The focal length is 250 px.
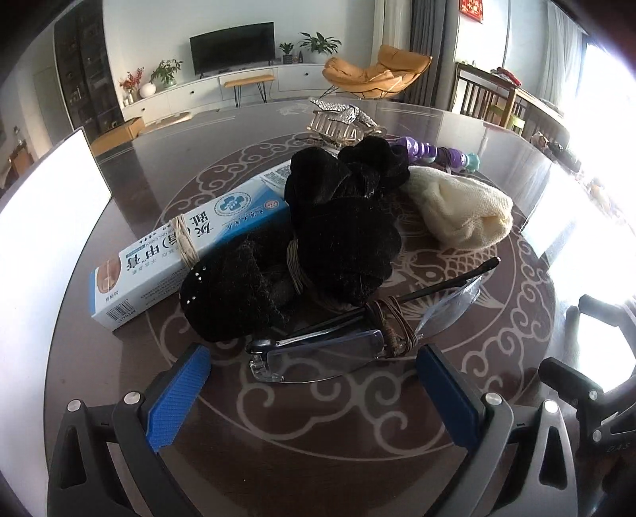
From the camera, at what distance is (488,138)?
340 millimetres

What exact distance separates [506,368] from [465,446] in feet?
0.273

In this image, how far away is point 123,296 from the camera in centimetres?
10.9

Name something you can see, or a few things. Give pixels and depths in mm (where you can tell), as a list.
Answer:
- white panel [51,199]
- round dark table [318,457]: 86 mm
- purple-and-teal toy [432,153]: 196 mm
- blue-and-white carton [224,224]: 135 mm
- cream knitted cloth [461,211]: 119 mm

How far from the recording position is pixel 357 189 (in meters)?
0.146

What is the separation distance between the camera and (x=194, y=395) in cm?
8.9

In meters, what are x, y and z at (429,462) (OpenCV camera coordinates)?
(0.055, 0.088, 0.081)

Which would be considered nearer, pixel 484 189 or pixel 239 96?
pixel 484 189

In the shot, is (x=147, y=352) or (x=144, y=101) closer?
(x=147, y=352)

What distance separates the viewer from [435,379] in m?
0.087

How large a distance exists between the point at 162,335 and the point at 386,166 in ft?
0.582

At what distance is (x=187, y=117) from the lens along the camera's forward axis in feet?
5.890

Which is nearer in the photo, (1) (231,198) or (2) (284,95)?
(1) (231,198)

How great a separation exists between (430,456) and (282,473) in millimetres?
69

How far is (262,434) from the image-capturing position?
0.092m

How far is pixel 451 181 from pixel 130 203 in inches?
11.55

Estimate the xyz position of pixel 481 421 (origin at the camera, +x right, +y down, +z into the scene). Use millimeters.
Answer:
(53, 45, 52)

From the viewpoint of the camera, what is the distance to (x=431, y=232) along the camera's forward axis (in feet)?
0.504
